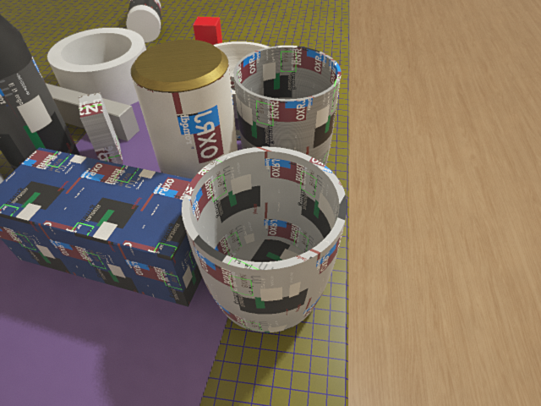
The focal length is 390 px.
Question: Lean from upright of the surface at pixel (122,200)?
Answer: 90°.

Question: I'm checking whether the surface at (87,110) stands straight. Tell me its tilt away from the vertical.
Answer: 89°.

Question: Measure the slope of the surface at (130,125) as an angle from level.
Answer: 90°.

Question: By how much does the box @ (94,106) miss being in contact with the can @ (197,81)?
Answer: 54 millimeters.

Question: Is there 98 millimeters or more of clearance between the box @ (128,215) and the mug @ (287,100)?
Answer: No.

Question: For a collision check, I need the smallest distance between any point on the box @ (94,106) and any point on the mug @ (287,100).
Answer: 87 millimeters.

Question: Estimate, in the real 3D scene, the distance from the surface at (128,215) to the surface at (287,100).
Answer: 134 millimeters.

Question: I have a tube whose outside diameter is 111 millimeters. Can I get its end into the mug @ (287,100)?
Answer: No.

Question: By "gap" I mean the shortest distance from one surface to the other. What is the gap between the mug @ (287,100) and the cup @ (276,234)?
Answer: 46 millimeters.

